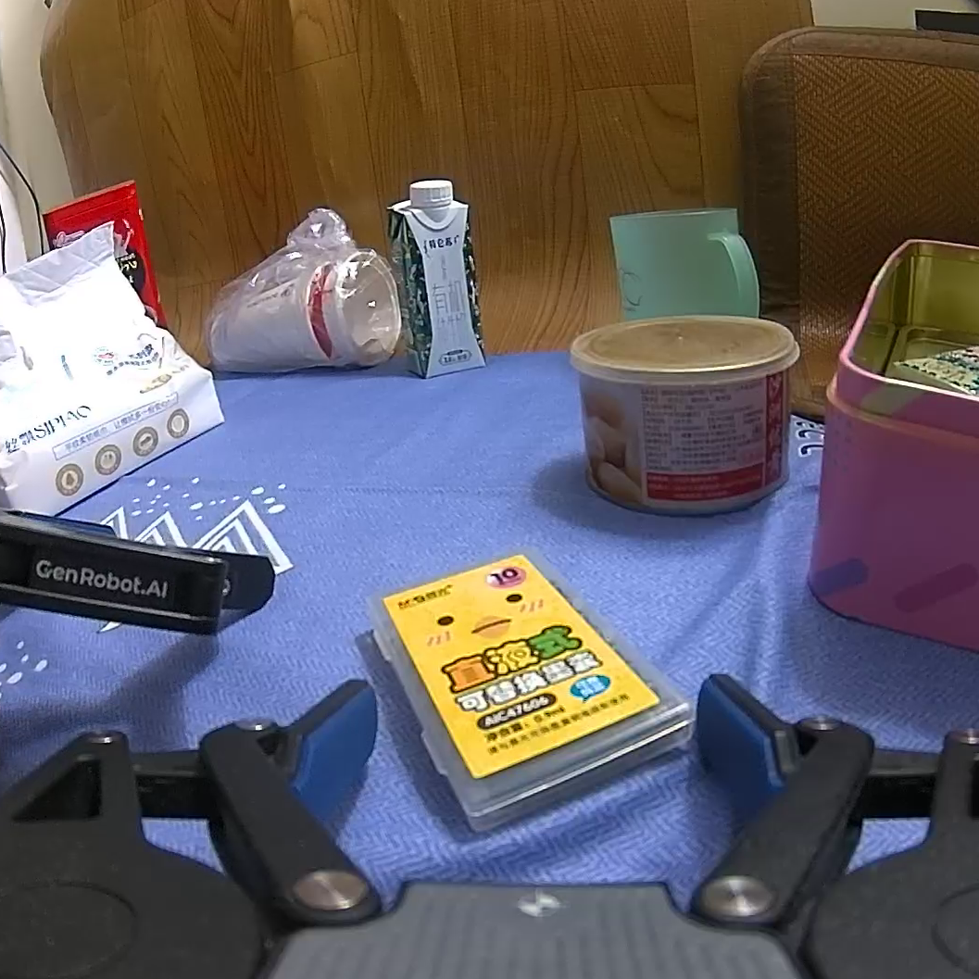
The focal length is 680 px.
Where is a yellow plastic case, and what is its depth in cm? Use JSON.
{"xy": [533, 704], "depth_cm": 14.5}
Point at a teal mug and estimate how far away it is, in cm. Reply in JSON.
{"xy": [682, 261], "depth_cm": 36.1}
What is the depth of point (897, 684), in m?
0.149
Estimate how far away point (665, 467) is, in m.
0.226
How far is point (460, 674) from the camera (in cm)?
15.6
